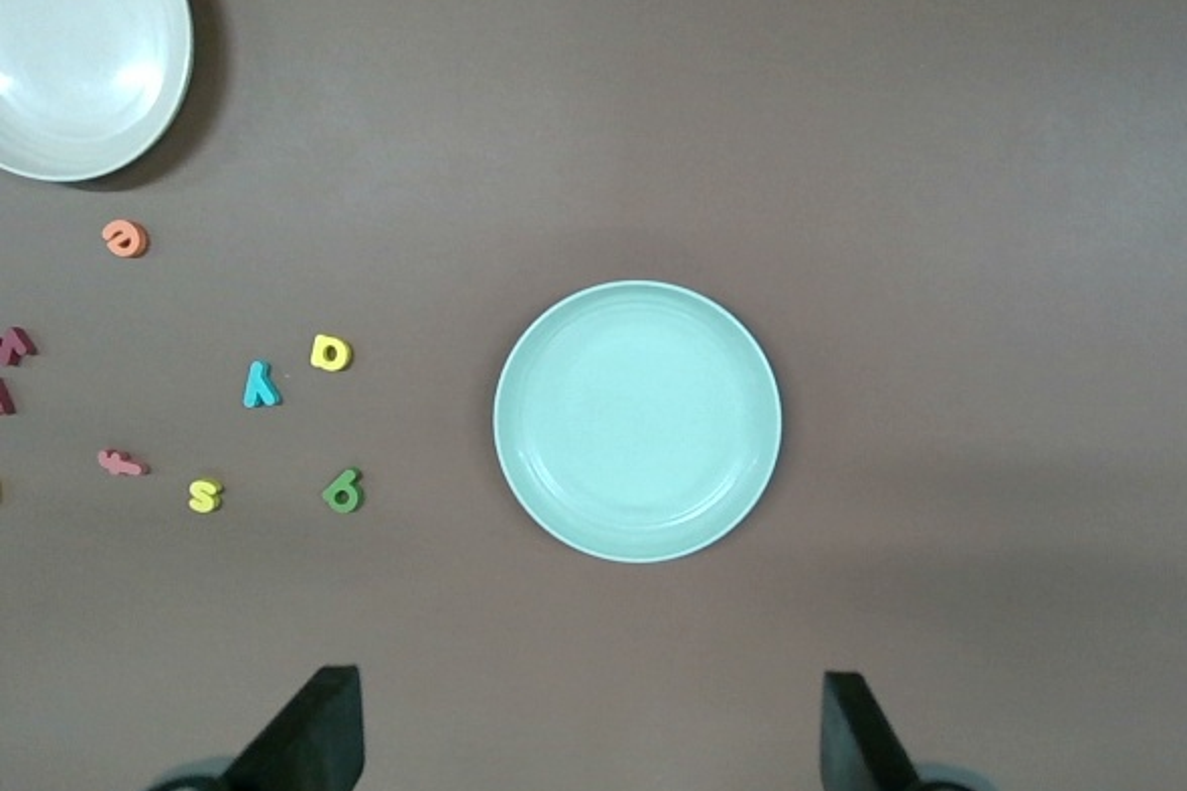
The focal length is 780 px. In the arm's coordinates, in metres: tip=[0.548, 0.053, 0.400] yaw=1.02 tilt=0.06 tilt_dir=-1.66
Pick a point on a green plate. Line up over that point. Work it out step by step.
Green plate: pixel (638, 422)
Going straight down, the gripper lands at: (659, 408)
Gap right in the image ≈ -0.015 m
Gap up in the image ≈ -0.010 m
Image right, in the arm's axes = (cos(yaw), sin(yaw)) = (cos(1.02), sin(1.02)) = (0.523, 0.852)
Image up, in the arm's axes = (-sin(yaw), cos(yaw)) = (-0.852, 0.523)
Move = gap right × image right + gap up × image up = -0.015 × (0.523, 0.852) + (-0.010) × (-0.852, 0.523) = (0.001, -0.018) m
Goal = tip + move = (0.548, 0.053) + (0.001, -0.018) = (0.549, 0.035) m
Length of the move = √(0.001² + (-0.018)²) = 0.018 m
Already lined up (within 0.02 m)? 0.018 < 0.02, so yes
